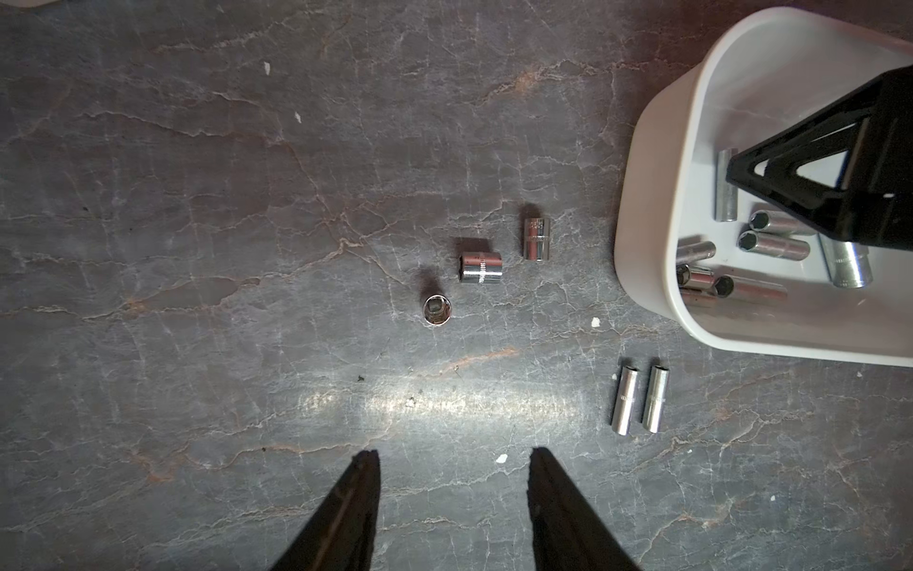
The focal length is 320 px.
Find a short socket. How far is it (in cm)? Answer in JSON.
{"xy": [480, 264], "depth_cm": 20.0}
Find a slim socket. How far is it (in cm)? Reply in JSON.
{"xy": [629, 373], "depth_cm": 23.7}
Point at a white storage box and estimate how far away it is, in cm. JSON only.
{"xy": [791, 58], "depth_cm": 18.3}
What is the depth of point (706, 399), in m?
0.259
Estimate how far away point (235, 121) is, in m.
0.186
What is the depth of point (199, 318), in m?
0.195
